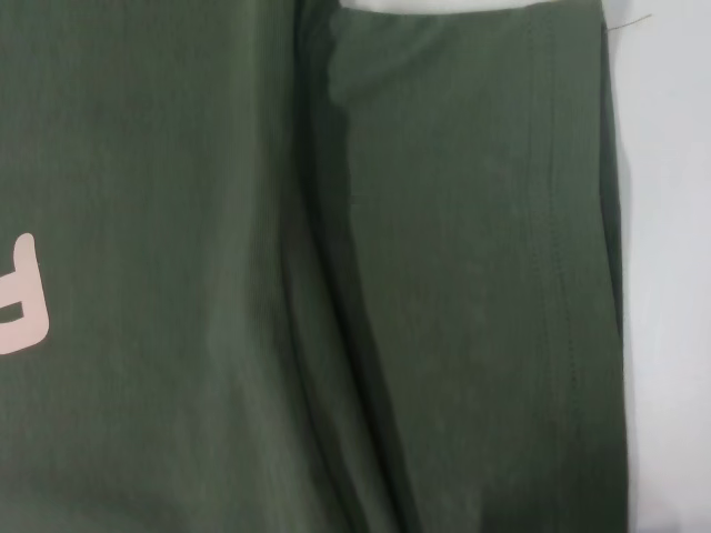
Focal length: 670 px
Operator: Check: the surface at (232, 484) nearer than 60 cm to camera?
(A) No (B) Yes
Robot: B
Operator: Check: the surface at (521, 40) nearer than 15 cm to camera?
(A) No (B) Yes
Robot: A
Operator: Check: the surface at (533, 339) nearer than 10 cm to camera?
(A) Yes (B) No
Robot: B
